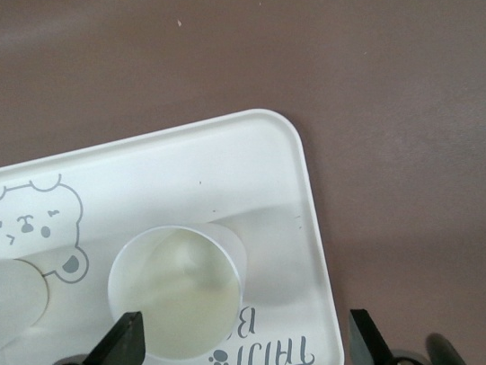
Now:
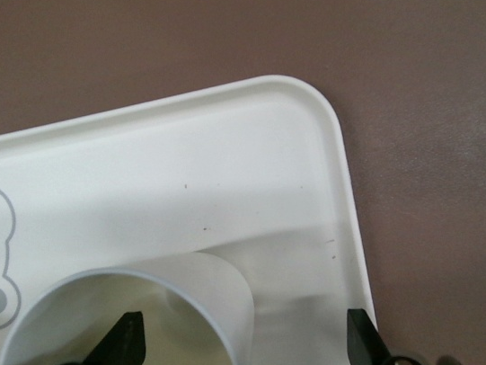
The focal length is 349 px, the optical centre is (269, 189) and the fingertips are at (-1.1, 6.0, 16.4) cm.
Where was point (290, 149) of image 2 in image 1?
[269, 157]
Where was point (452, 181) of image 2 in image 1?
[377, 175]
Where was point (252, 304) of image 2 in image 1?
[246, 255]
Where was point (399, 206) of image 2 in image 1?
[342, 193]
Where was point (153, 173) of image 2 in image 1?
[177, 175]
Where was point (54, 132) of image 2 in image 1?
[108, 148]
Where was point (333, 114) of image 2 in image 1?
[297, 134]
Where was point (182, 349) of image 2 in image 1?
[201, 290]
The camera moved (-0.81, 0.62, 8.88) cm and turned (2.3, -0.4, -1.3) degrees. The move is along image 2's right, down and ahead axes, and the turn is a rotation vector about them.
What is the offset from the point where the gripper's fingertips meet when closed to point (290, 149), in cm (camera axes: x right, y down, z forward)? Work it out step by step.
Match in image 1: (269, 157)
Lens distortion: small
With the camera's turn undone = (269, 157) rotated by (-2.3, 0.4, 1.3) degrees = (272, 171)
Parallax in y = 171 - 149 = 22 px
Pixels from centre = 171 - 189 = -18 px
Depth = (focal length * move down - pixels from centre * move ahead) / parallax = (349 * 0.62 - (-18) * 8.88) / 22 = (216.38 - (-159.84)) / 22 = 376.22 / 22 = 17.1 cm
Right of the camera = (x - centre x) * depth / focal length = (290 - 269) * 17.1 / 349 = 1.0 cm
Down from the camera = (y - centre y) * depth / focal length = (149 - 189) * 17.1 / 349 = -2.0 cm
Offset = (right, down, depth) - fingertips = (1.0, -2.0, 17.1) - (-1.1, 6.0, 16.4) = (2.1, -8.0, 0.7) cm
If I closed now, would that point be between the fingertips? no
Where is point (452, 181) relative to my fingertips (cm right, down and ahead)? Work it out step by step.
Match in image 1: (377, 175)
Lens distortion: small
With the camera's turn undone = (377, 175) rotated by (-2.3, 0.4, 1.3) degrees = (380, 191)
Parallax in x = 380 - 452 = -72 px
Pixels from centre = 380 - 269 = 111 px
Depth = (focal length * move right - pixels from centre * move ahead) / parallax = (349 * (-0.81) - 111 * 8.88) / (-72) = (-282.69 - 985.68) / (-72) = -1268.37 / (-72) = 17.6 cm
Right of the camera = (x - centre x) * depth / focal length = (452 - 269) * 17.6 / 349 = 9.2 cm
Down from the camera = (y - centre y) * depth / focal length = (181 - 189) * 17.6 / 349 = -0.4 cm
Offset = (right, down, depth) - fingertips = (9.2, -0.4, 17.6) - (-1.1, 6.0, 16.4) = (10.3, -6.4, 1.2) cm
If I closed now, would that point be between the fingertips? no
